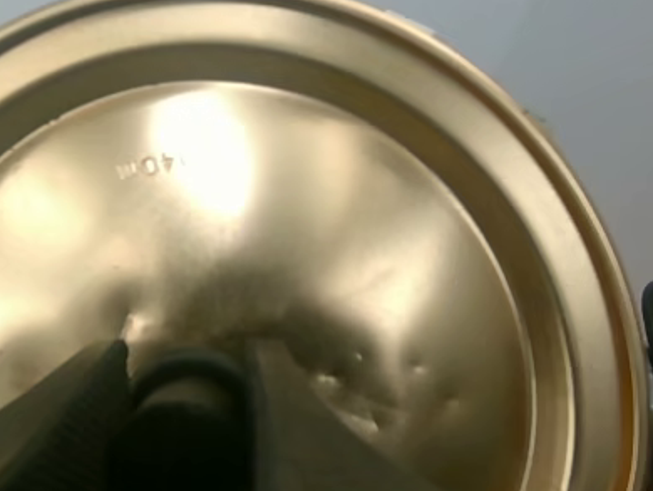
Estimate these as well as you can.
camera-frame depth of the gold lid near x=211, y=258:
13.4 centimetres.
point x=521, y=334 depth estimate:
14.0 centimetres.
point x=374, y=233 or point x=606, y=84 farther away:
Point x=606, y=84.
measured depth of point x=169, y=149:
13.2 centimetres.
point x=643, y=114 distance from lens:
59.9 centimetres.
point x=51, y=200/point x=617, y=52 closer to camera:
Point x=51, y=200.
